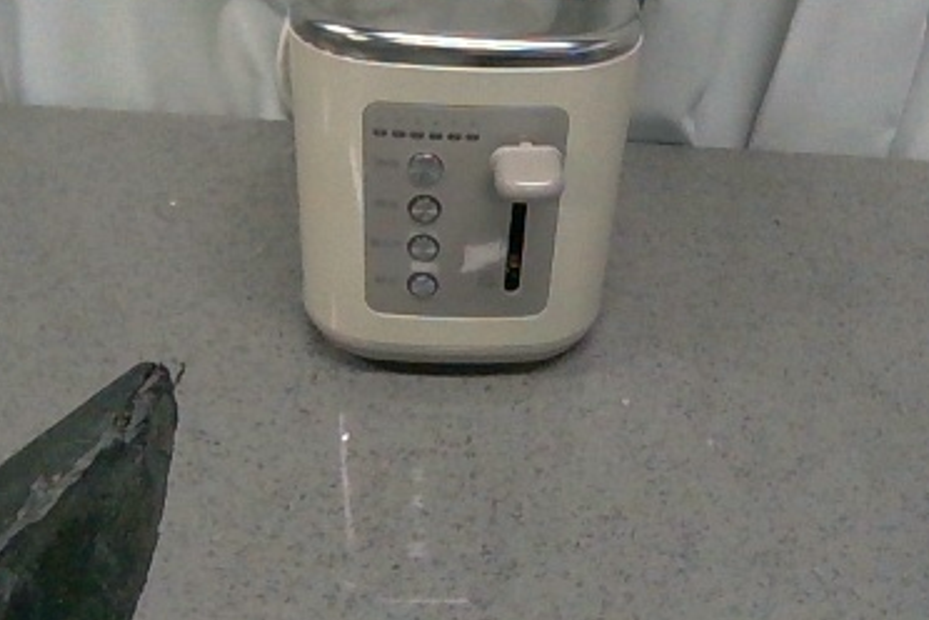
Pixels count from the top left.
The toaster, left or right of the fingertips, and how much?
left 0.018 meters
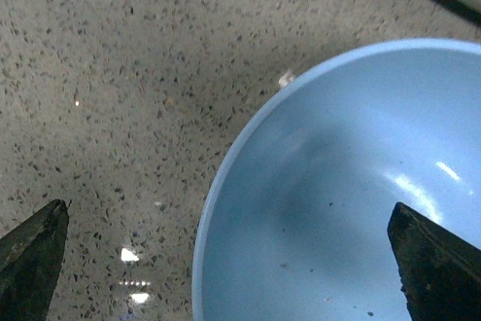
The blue bowl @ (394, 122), left or right of the fingertips, and how much?
1: right 0.063 meters
2: left 0.063 meters
1
